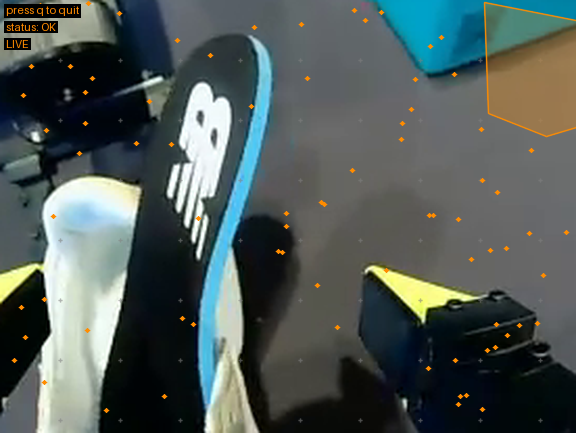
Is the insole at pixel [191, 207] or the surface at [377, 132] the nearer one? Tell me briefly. The insole at pixel [191, 207].
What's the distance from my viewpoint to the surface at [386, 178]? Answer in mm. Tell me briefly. About 291 mm from the camera.
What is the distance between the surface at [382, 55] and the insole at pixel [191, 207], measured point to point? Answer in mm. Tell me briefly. About 246 mm.
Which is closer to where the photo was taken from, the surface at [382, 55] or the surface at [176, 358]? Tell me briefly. The surface at [176, 358] is nearer.
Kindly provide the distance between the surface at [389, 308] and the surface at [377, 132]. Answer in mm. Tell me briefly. That's roughly 219 mm.
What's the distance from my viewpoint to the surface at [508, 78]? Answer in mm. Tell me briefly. Its depth is about 316 mm.
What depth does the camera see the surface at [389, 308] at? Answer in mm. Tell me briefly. The depth is 105 mm.
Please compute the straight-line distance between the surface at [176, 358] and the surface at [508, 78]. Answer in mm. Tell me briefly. About 317 mm apart.
